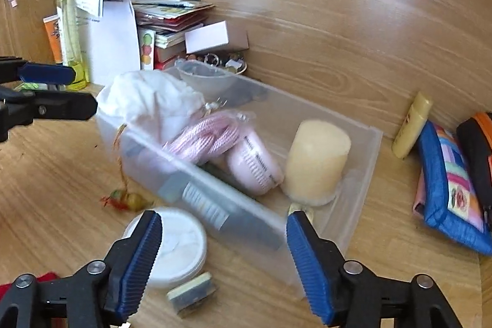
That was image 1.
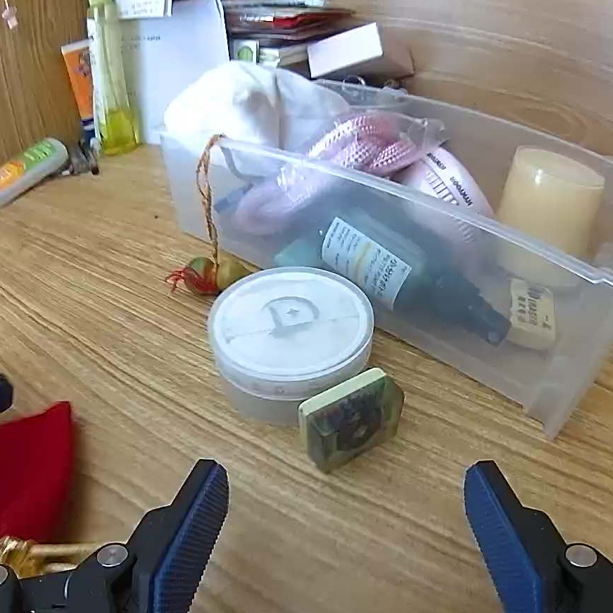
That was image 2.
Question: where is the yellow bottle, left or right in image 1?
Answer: right

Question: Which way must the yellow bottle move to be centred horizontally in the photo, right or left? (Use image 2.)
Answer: right

